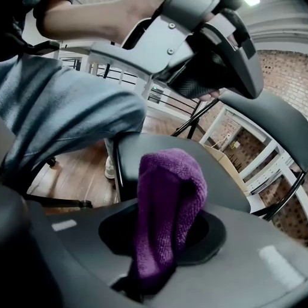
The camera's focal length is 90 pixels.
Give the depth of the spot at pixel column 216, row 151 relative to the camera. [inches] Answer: Looks like 28.1in.
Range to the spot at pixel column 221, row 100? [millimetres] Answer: It's roughly 285mm from the lens.
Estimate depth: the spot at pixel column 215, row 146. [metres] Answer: 1.538m from the camera.
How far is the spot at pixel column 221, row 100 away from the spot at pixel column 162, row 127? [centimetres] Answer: My estimate is 117.3cm.
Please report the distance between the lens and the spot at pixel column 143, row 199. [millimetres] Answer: Roughly 71mm.
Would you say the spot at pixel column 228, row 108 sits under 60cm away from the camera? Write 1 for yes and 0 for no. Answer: 0
